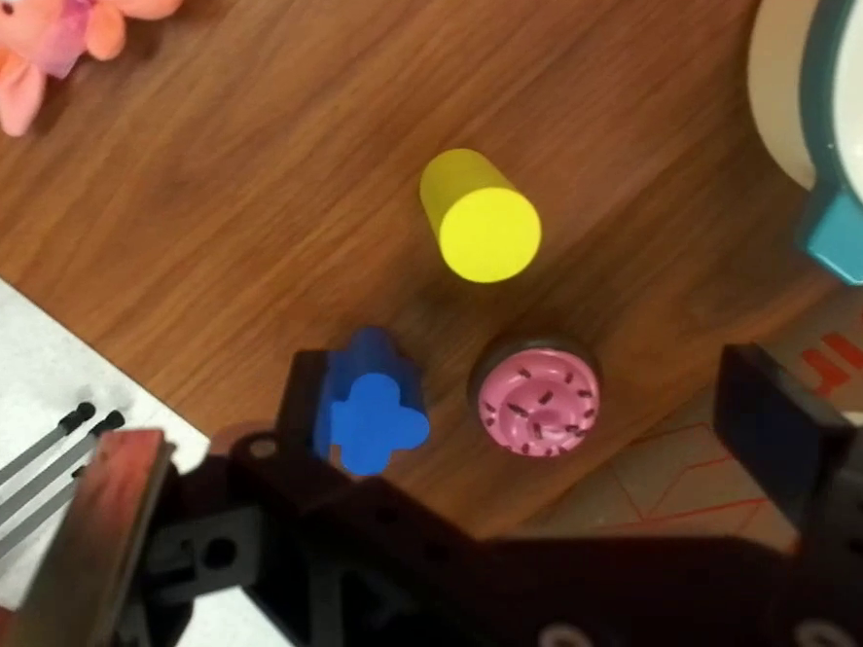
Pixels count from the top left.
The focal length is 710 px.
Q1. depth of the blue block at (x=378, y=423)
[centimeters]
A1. about 25.6 centimeters

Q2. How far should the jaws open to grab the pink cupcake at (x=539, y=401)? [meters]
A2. about 0.046 meters

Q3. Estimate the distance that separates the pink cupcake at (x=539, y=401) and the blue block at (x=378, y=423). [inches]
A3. about 2.3 inches

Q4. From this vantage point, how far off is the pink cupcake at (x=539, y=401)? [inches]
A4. about 9.7 inches

